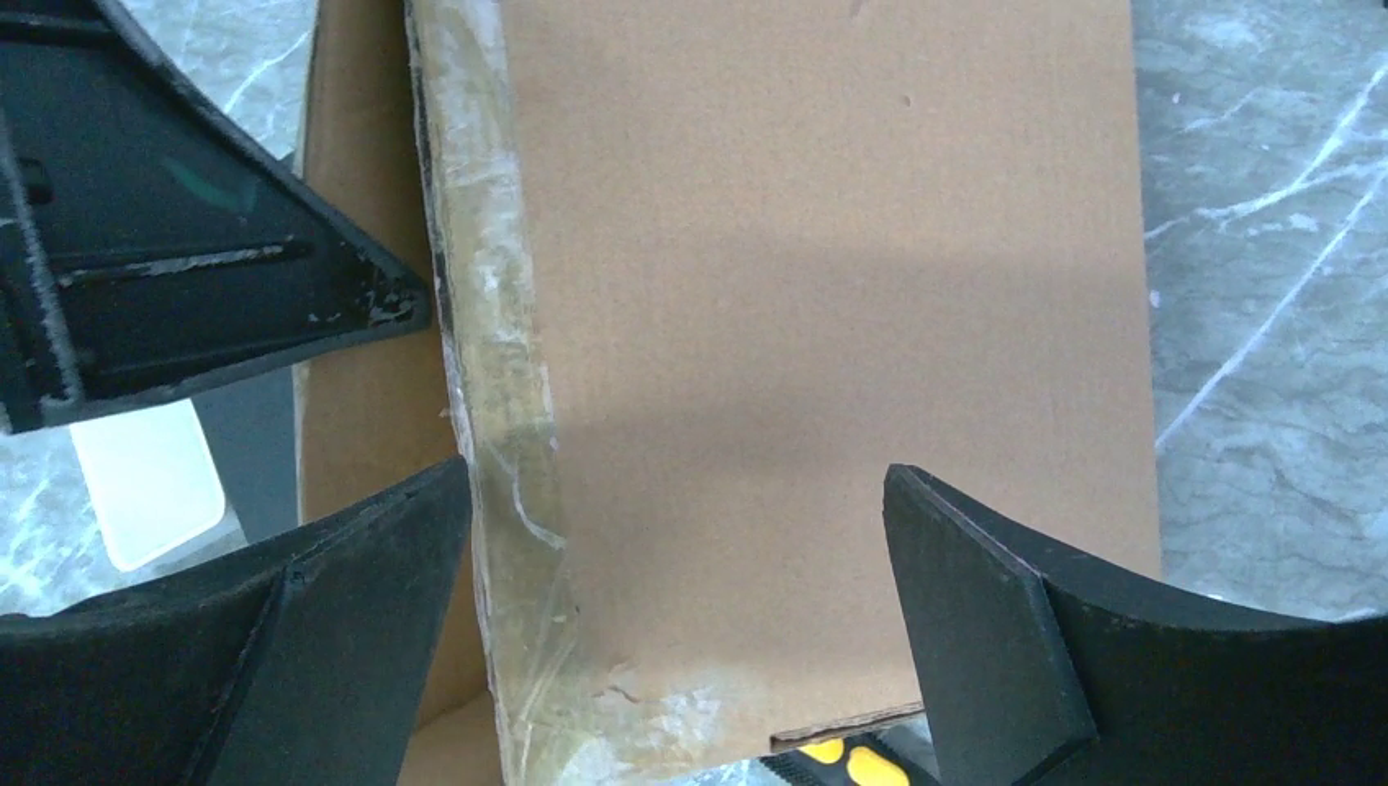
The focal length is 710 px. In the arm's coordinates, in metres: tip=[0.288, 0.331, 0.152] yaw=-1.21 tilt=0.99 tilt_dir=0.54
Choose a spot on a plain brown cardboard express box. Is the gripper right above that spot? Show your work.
Plain brown cardboard express box: at (374, 400)
Where the gripper would land: (694, 477)
Gap right in the picture ≈ -0.077 m
Gap up in the picture ≈ 0.018 m
Picture right, in the arm's axes = (cos(yaw), sin(yaw)) = (cos(-1.21), sin(-1.21)) = (0.353, -0.936)
Picture up, in the arm's axes = (-sin(yaw), cos(yaw)) = (0.936, 0.353)
Move = gap right * picture right + gap up * picture up = -0.077 * (0.353, -0.936) + 0.018 * (0.936, 0.353) = (-0.010, 0.078) m
Target = tip + move = (0.288, 0.331) + (-0.010, 0.078) = (0.278, 0.409) m
Distance to move = sqrt((-0.010)^2 + 0.078^2) = 0.079 m
Lined up (within 0.02 m)? 0.079 >= 0.02, so no
